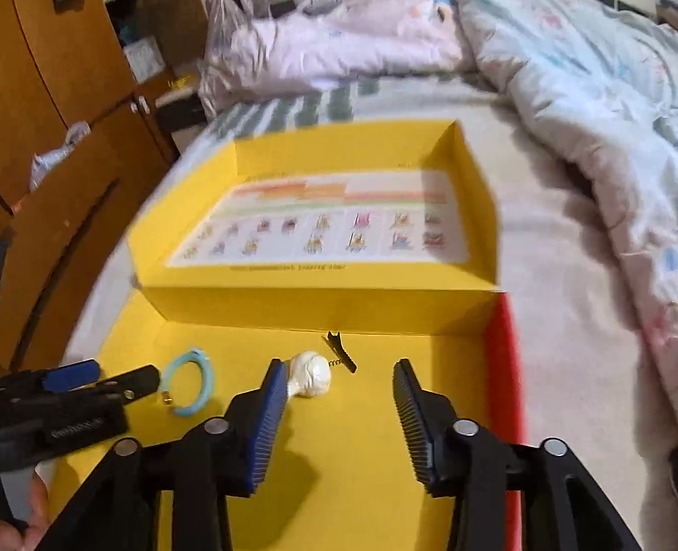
The point at x=235, y=129 has a depth from the camera of 586 millimetres.
The distance from the camera to the point at x=434, y=79 is 587 millimetres.
Of the point at x=139, y=93 and the point at x=578, y=279, the more remote from the camera is the point at x=139, y=93.
For the point at x=378, y=473 versus the point at x=544, y=102, the deeper object is the point at x=544, y=102.
The range from the camera to the point at x=235, y=318 is 266 millimetres.
